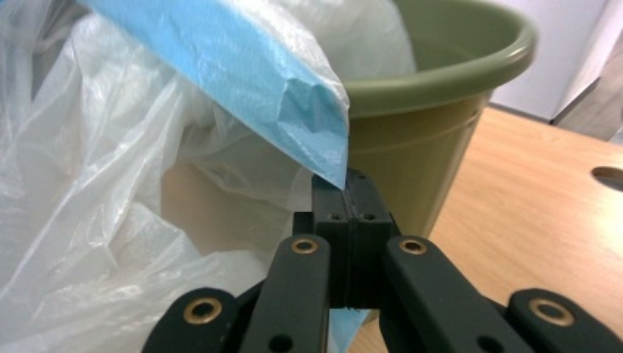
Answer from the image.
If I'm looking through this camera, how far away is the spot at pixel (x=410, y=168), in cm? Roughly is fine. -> Roughly 15 cm.
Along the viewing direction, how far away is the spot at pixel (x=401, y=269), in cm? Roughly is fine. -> Roughly 6 cm.
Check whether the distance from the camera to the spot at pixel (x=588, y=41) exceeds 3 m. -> No.
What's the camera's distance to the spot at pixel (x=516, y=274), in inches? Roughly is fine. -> Roughly 11 in.
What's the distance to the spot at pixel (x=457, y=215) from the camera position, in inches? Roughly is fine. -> Roughly 13 in.
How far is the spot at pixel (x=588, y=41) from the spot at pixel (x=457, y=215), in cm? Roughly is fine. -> Roughly 157 cm.
